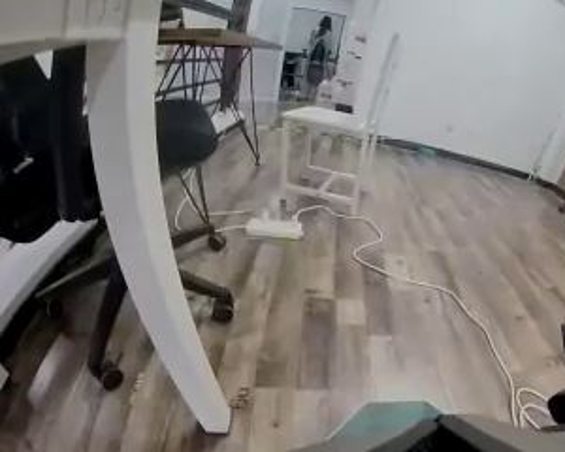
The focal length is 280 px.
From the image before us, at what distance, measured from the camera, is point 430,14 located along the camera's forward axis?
2.202m

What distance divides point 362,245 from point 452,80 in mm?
2337

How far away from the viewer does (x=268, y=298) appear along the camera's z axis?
924 millimetres

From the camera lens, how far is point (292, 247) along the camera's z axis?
3.828 feet

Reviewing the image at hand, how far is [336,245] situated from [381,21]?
7.784 ft

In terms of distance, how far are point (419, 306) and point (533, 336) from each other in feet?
1.481

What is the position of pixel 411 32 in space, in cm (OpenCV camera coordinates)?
(98.0, -186.3, 233.2)

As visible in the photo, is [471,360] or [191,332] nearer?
[191,332]

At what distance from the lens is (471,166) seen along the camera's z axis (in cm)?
263.6

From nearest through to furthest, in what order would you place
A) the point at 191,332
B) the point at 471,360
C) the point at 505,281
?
the point at 191,332, the point at 471,360, the point at 505,281

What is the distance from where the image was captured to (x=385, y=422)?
33.3 centimetres

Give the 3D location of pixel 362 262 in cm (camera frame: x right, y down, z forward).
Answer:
(29.6, 13.7, 107.6)

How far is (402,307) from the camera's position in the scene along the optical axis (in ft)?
2.794

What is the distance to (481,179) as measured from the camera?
223.0 centimetres

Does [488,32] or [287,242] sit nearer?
[287,242]

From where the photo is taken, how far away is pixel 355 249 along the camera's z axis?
1.153m

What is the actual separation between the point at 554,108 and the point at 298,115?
3.001m

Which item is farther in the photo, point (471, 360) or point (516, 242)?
point (516, 242)

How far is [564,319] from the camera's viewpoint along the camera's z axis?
2.314ft

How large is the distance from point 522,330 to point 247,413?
36.07 inches

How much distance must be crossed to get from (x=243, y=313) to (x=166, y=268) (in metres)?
0.526

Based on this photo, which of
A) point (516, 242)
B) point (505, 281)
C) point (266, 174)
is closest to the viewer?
point (505, 281)

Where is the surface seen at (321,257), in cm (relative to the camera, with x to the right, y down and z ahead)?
(14.0, 11.6, 110.9)
